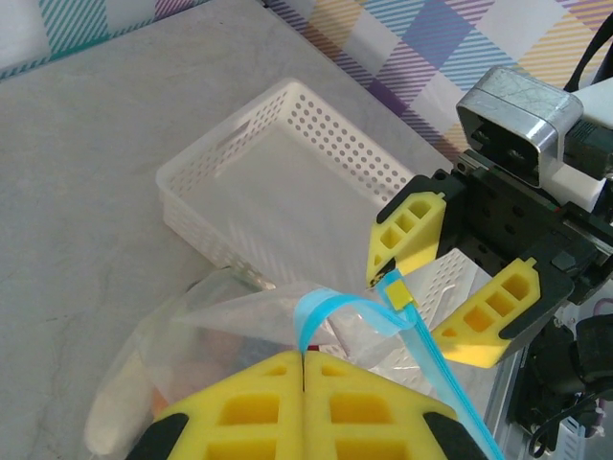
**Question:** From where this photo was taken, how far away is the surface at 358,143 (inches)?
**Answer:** 20.0 inches

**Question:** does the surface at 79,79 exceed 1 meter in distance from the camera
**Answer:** no

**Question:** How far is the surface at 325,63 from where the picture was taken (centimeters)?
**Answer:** 67.5 centimeters

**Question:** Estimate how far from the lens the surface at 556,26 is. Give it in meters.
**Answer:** 0.543 meters

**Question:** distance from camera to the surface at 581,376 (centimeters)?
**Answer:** 44.7 centimeters

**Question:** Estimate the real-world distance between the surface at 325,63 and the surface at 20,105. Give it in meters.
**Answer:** 0.469 meters

